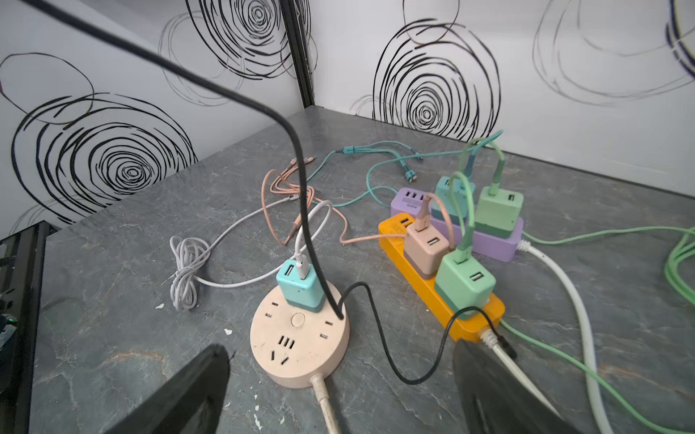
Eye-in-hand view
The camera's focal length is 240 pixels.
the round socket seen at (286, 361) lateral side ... Left.
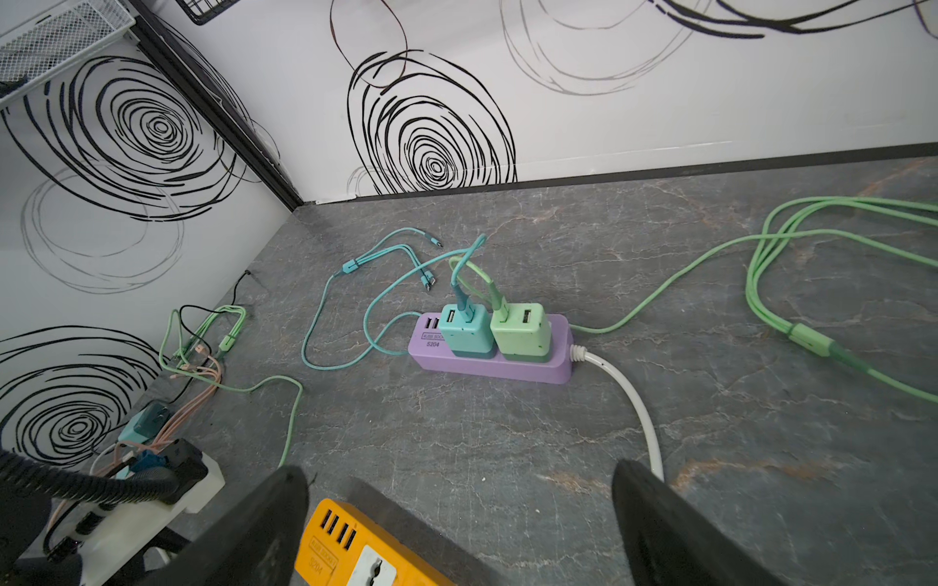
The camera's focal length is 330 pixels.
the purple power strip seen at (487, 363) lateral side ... Right.
